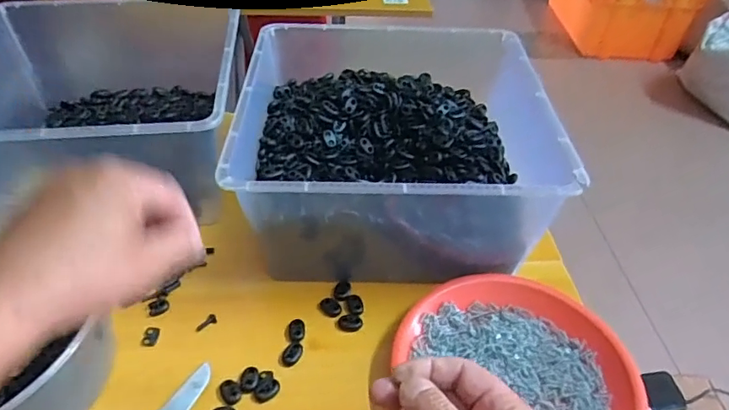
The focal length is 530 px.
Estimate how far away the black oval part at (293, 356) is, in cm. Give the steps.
Opposite edges: (301, 344), (282, 365)
True size ≈ 2.5 cm
Size in the image = √((301 − 282)² + (365 − 344)²) = 28 px
Depth = focal length × true size / size in the image = 530 × 2.5 / 28 = 47.3 cm
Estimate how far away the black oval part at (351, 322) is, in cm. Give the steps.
Opposite edges: (336, 323), (363, 323)
True size ≈ 2.4 cm
Size in the image = 363 − 336 = 27 px
Depth = focal length × true size / size in the image = 530 × 2.4 / 27 = 47.1 cm
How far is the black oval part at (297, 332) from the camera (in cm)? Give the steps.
Opposite edges: (295, 318), (295, 342)
True size ≈ 2.1 cm
Size in the image = 342 − 318 = 24 px
Depth = focal length × true size / size in the image = 530 × 2.1 / 24 = 46.4 cm
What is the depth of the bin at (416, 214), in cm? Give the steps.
Opposite edges: (216, 176), (588, 176)
True size ≈ 39.9 cm
Size in the image = 588 − 216 = 372 px
Depth = focal length × true size / size in the image = 530 × 39.9 / 372 = 56.8 cm
